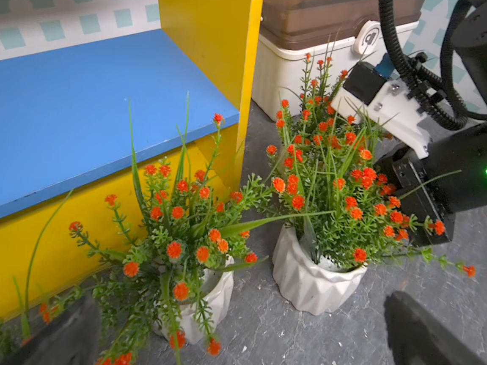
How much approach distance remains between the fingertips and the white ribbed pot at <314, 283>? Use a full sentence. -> For the fingertips to be even with the white ribbed pot at <314, 283>, the arm must advance 12.6 centimetres.
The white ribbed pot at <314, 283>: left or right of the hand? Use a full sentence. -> To line up with the white ribbed pot at <314, 283>, the gripper must shift right.
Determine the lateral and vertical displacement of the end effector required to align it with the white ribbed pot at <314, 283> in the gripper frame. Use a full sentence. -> The sideways and vertical offset from the gripper's axis to the white ribbed pot at <314, 283> is 7.0 centimetres to the right and 13.9 centimetres down.
